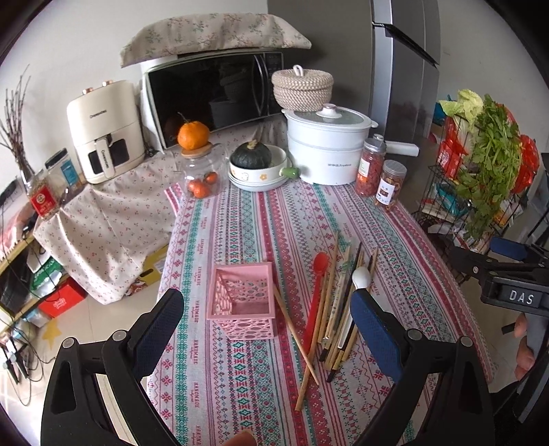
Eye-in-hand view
Estimate, in the real 3D scene, the distance from the spot at (325, 186) to the pink perforated holder seen at (244, 302). I need it in cm. No need to be exact. Answer in JSON.
=> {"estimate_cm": 39}
Depth reading at the striped tablecloth seen at (247, 226)? I need it in cm. No need to be exact. Answer in JSON.
=> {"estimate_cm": 47}
From where this photo was taken, how far away is the pink perforated holder seen at (244, 302)? I need it in cm. No need to be exact. Answer in JSON.
=> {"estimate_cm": 34}
